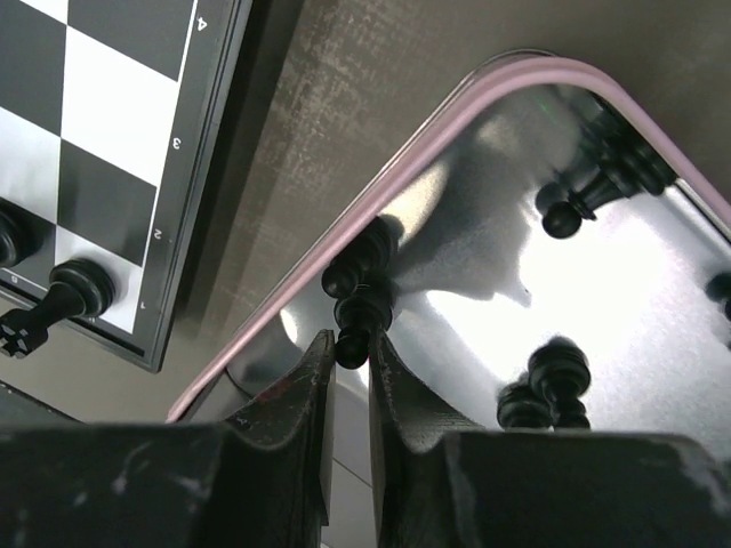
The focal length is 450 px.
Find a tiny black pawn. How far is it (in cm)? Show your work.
Pixel: (367, 311)
Edges: (336, 323), (391, 323)
Size in the image = 391 - 336 = 55 px
Real size ~ 2.0 cm
Distance = focal length * real size / size in the image = 450 * 2.0 / 55 = 16.4 cm
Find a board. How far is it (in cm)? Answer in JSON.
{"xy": [112, 99], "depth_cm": 13.5}
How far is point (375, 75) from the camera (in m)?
0.135
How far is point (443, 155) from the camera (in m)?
0.141
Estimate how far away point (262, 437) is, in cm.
6.6
